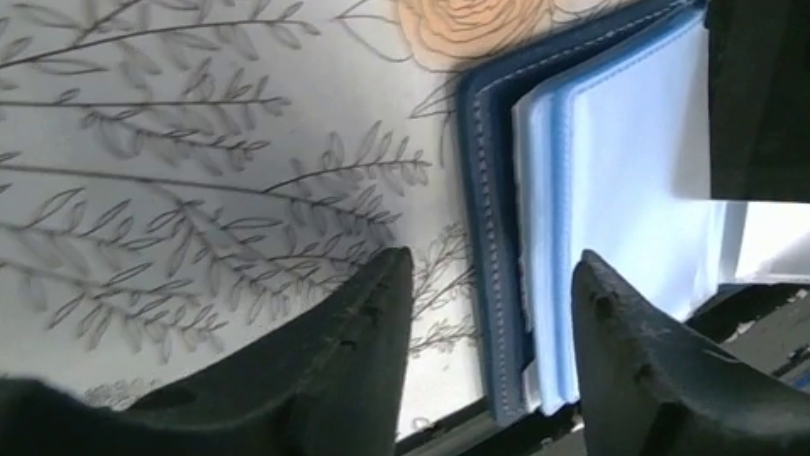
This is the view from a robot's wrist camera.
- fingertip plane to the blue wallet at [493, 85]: 24 millimetres
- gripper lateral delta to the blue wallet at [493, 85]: right 2 millimetres
